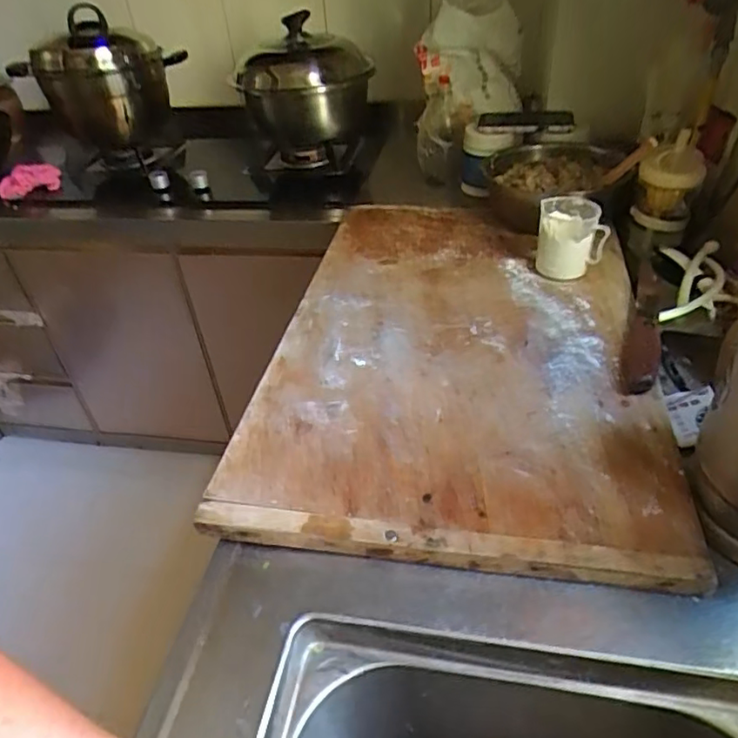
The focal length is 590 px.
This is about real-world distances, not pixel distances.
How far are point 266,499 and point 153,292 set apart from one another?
889mm

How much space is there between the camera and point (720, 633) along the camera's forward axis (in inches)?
17.78

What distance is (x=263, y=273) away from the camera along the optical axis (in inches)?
46.75

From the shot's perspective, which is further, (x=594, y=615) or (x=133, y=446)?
(x=133, y=446)

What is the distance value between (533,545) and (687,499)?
153mm

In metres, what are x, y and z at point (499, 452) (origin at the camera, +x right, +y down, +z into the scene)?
(0.125, 0.080, 0.569)

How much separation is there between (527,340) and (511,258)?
0.195 meters

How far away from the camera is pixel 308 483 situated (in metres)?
0.558

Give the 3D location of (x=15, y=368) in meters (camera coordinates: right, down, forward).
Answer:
(-0.887, -0.001, 1.484)

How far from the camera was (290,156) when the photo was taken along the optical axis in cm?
122.4

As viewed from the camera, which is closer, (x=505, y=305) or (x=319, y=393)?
(x=319, y=393)

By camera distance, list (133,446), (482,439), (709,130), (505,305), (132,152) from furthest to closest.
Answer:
(133,446) → (132,152) → (709,130) → (505,305) → (482,439)

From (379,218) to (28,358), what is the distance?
1.010m

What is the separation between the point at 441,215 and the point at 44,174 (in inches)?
33.52

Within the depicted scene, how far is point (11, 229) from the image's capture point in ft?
3.989

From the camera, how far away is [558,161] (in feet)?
3.076

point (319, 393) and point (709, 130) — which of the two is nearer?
point (319, 393)

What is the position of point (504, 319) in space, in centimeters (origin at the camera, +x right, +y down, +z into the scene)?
(16.6, -6.0, 72.8)

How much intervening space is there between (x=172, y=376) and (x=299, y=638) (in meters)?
1.103

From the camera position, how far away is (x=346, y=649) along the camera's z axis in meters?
0.488

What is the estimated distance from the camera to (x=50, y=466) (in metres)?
1.725

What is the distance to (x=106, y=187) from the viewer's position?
1.242 meters

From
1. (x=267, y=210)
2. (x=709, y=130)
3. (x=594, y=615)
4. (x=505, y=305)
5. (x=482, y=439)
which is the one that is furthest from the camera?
(x=267, y=210)
